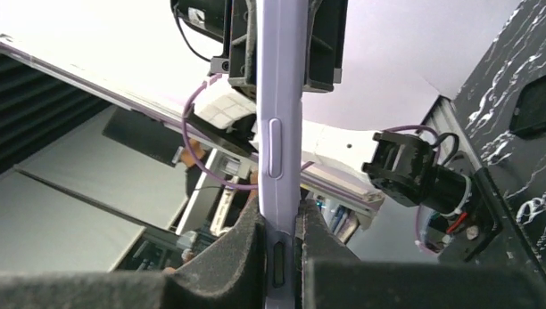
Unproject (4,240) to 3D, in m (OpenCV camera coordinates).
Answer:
(-1.844, 0.599, 2.801)

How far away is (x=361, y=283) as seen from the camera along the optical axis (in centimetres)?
3.3

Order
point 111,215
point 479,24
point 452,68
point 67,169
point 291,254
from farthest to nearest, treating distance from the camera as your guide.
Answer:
point 67,169, point 111,215, point 452,68, point 479,24, point 291,254

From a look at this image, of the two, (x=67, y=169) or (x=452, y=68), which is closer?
(x=452, y=68)

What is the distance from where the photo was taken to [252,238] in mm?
100

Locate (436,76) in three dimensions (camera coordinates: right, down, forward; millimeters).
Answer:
(327, -157, 748)

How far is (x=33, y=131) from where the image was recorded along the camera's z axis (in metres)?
3.403

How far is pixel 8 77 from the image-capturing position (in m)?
2.955

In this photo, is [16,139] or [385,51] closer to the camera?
[385,51]

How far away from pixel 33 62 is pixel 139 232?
8.208 feet

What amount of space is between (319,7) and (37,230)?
3.290 meters

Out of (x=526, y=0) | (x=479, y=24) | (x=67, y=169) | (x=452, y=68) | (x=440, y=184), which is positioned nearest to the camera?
(x=440, y=184)

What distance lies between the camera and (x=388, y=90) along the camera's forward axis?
2.567 feet

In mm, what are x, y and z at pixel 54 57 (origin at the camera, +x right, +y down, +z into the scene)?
(-472, -211, 881)

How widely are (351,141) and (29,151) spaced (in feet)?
11.888

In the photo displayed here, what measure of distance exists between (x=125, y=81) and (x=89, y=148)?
3128 mm

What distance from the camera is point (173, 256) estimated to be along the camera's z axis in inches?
117.93

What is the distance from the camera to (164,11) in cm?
79.8

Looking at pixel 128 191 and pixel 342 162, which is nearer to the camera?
pixel 342 162

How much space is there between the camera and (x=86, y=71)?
885 mm

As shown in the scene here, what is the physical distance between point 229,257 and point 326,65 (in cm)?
16.1

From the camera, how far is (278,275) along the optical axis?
0.118 metres

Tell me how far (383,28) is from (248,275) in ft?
2.423
